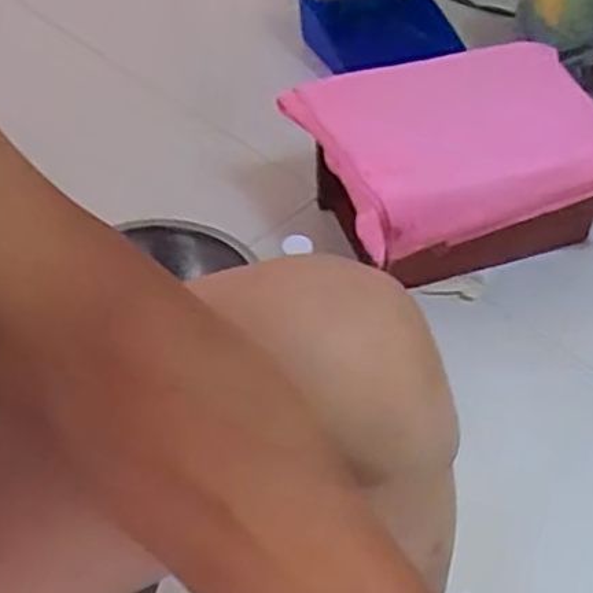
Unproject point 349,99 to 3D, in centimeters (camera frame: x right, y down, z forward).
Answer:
(7.4, -25.5, 103.9)

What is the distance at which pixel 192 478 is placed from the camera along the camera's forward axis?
262 millimetres

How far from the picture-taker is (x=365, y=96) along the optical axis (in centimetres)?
104.6

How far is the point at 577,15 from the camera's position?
1229 millimetres

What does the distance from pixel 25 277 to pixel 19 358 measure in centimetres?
2.7

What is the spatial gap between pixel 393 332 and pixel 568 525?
710 millimetres

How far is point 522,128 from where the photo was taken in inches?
38.37

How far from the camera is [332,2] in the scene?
50.40 inches

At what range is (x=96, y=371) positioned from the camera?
0.275 metres

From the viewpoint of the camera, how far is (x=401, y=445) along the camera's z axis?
1.160ft

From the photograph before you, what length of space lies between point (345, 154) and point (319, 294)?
67.0 centimetres

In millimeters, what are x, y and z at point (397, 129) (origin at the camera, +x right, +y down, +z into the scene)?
(135, -215, 1018)

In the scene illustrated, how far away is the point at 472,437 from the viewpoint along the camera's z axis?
3.466 ft

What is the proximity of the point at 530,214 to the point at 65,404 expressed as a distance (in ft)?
2.602

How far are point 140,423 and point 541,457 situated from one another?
85.0 centimetres

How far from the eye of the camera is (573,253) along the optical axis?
1121 mm

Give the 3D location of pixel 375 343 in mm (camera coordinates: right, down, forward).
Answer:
(35, 21, 338)

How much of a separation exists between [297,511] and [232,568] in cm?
2.9
